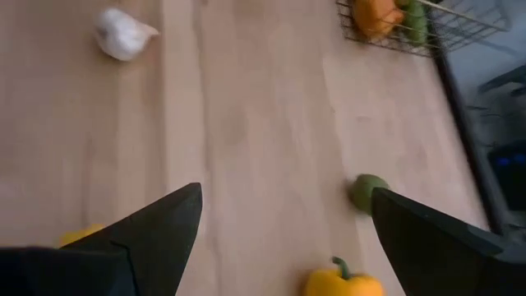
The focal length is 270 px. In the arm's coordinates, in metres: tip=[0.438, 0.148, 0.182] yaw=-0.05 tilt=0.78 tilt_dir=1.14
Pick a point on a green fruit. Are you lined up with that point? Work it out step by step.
Green fruit: pixel (367, 182)
Spot straight below the gripper: (211, 226)
Offset right in the picture ≈ 0.191 m
Offset up in the picture ≈ 0.059 m
Picture right, in the arm's axes = (cos(yaw), sin(yaw)) = (cos(-0.05), sin(-0.05)) = (0.999, -0.050)
Picture up, in the arm's axes = (-sin(yaw), cos(yaw)) = (0.050, 0.999)
Move = offset right * picture right + offset up * picture up = 0.191 * (0.999, -0.050) + 0.059 * (0.050, 0.999) = (0.194, 0.049) m
New position = tip + move = (0.438, 0.148) + (0.194, 0.049) = (0.632, 0.197) m
Distance to move = sqrt(0.194^2 + 0.049^2) = 0.200 m
Lined up (within 0.02 m)? 0.200 >= 0.02, so no
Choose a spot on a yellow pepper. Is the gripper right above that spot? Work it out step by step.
Yellow pepper: pixel (331, 282)
Spot straight below the gripper: (211, 226)
Offset right in the picture ≈ 0.116 m
Offset up in the picture ≈ -0.053 m
Picture right, in the arm's axes = (cos(yaw), sin(yaw)) = (cos(-0.05), sin(-0.05)) = (0.999, -0.050)
Picture up, in the arm's axes = (-sin(yaw), cos(yaw)) = (0.050, 0.999)
Move = offset right * picture right + offset up * picture up = 0.116 * (0.999, -0.050) + (-0.053) * (0.050, 0.999) = (0.113, -0.059) m
New position = tip + move = (0.438, 0.148) + (0.113, -0.059) = (0.551, 0.089) m
Distance to move = sqrt(0.113^2 + (-0.059)^2) = 0.127 m
Lined up (within 0.02 m)? 0.127 >= 0.02, so no
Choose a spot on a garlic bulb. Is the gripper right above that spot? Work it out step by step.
Garlic bulb: pixel (123, 35)
Spot straight below the gripper: (211, 226)
Offset right in the picture ≈ -0.108 m
Offset up in the picture ≈ 0.172 m
Picture right, in the arm's axes = (cos(yaw), sin(yaw)) = (cos(-0.05), sin(-0.05)) = (0.999, -0.050)
Picture up, in the arm's axes = (-sin(yaw), cos(yaw)) = (0.050, 0.999)
Move = offset right * picture right + offset up * picture up = -0.108 * (0.999, -0.050) + 0.172 * (0.050, 0.999) = (-0.099, 0.177) m
New position = tip + move = (0.438, 0.148) + (-0.099, 0.177) = (0.339, 0.325) m
Distance to move = sqrt((-0.099)^2 + 0.177^2) = 0.203 m
Lined up (within 0.02 m)? 0.203 >= 0.02, so no
